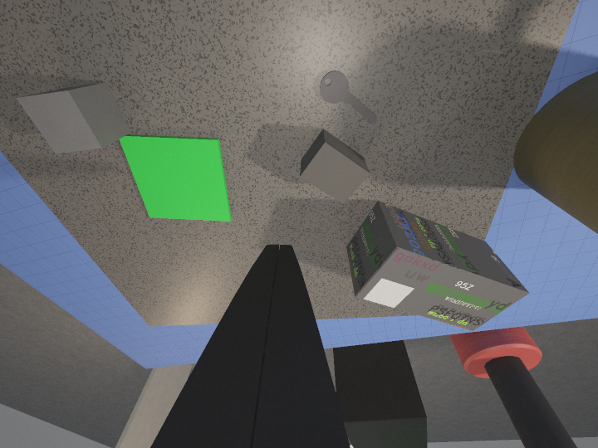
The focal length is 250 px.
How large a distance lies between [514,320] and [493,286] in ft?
0.61

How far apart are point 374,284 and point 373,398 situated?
1.20 meters

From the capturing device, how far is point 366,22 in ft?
0.47

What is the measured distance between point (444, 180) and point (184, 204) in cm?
21.5

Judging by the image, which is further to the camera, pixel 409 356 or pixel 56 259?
pixel 409 356

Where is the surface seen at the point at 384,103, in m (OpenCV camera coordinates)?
(0.057, -0.080, 0.168)

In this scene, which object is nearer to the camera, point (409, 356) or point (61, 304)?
point (61, 304)

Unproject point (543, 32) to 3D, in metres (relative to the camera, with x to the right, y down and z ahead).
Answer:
(0.139, -0.109, 0.144)

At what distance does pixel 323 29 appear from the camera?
14.7cm

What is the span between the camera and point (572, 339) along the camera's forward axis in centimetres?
177.4

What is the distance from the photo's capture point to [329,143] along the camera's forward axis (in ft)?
0.53

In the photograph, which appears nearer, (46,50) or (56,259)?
(46,50)

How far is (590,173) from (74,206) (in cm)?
36.9

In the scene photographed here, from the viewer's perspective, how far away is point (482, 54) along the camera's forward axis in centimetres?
15.1

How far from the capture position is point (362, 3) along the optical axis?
0.14 meters

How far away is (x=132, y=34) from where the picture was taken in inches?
5.96

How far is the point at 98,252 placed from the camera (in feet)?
0.86

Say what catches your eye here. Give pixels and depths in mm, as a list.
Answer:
- block (333,167): 165 mm
- box (428,269): 175 mm
- tile (178,176): 202 mm
- key (343,94): 164 mm
- cube (76,117): 149 mm
